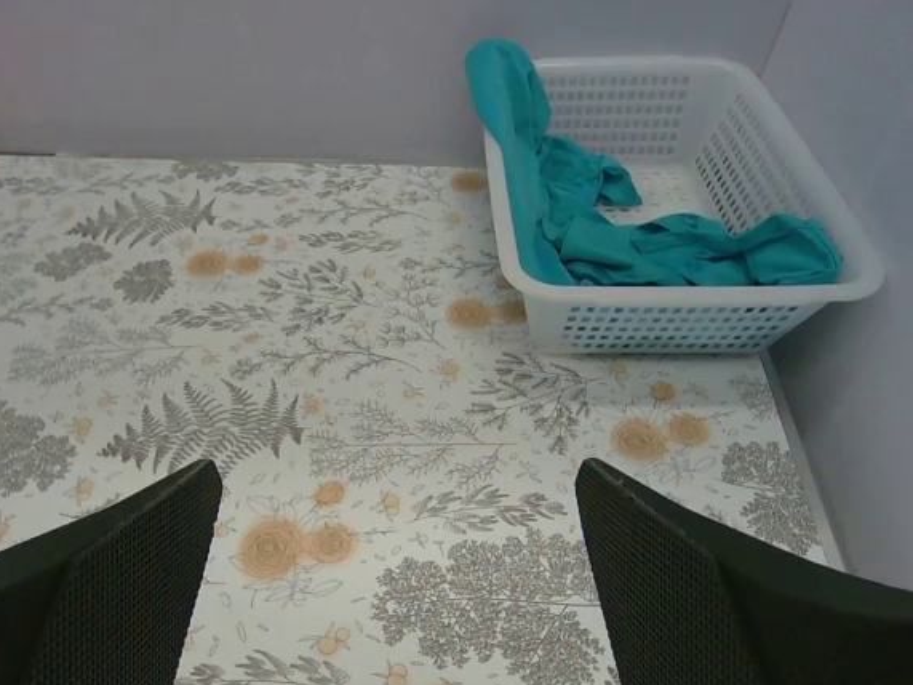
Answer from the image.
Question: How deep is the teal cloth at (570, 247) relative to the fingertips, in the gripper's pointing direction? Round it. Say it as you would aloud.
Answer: thirty-six centimetres

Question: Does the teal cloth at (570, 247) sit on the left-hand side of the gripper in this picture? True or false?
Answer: false

